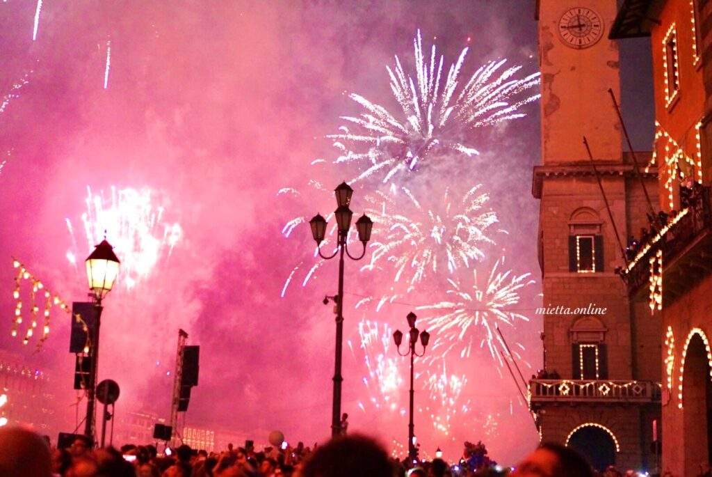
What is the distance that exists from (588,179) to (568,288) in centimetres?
540

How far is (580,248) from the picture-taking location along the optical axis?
47.2 meters

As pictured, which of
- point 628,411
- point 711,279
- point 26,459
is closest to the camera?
point 26,459

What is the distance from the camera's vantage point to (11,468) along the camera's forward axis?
3471mm

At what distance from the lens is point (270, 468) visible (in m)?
13.8

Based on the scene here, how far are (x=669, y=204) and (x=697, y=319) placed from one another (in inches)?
183

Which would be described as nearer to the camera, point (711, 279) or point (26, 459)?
point (26, 459)

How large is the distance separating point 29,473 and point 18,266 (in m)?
22.7

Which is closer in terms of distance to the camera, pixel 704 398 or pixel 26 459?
pixel 26 459

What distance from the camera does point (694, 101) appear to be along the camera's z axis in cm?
2548

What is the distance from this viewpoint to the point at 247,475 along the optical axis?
603 cm

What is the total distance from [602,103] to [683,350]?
24.0 meters

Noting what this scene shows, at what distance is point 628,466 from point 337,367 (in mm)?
28813

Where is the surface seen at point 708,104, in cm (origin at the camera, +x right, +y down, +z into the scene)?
(820, -312, 2370)

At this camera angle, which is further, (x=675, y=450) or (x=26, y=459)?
(x=675, y=450)

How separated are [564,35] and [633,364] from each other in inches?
632

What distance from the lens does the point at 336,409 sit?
19.9 meters

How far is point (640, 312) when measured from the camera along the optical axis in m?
46.7

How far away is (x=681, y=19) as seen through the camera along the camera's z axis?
26.8 meters

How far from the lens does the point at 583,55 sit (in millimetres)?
49094

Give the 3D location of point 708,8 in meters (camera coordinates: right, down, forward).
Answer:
(8.21, -5.36, 23.70)

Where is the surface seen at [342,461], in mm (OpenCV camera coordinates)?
(-42, 683, 3125)

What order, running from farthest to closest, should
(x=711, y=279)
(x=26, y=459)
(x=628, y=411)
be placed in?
(x=628, y=411), (x=711, y=279), (x=26, y=459)
